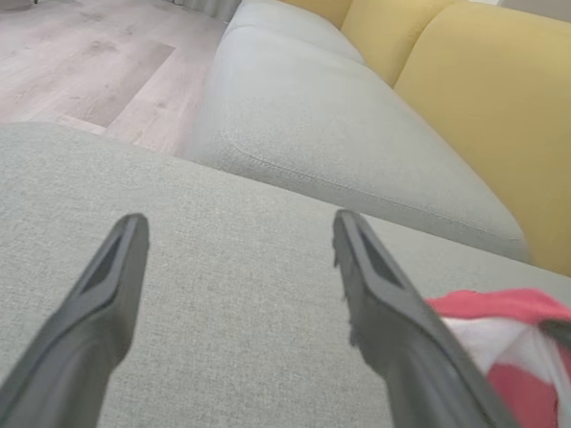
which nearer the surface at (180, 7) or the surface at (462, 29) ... The surface at (462, 29).
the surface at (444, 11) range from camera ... 156 centimeters.
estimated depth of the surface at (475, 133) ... 114 centimeters.
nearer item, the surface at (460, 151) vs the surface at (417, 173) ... The surface at (417, 173).
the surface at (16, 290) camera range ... 27 centimeters.
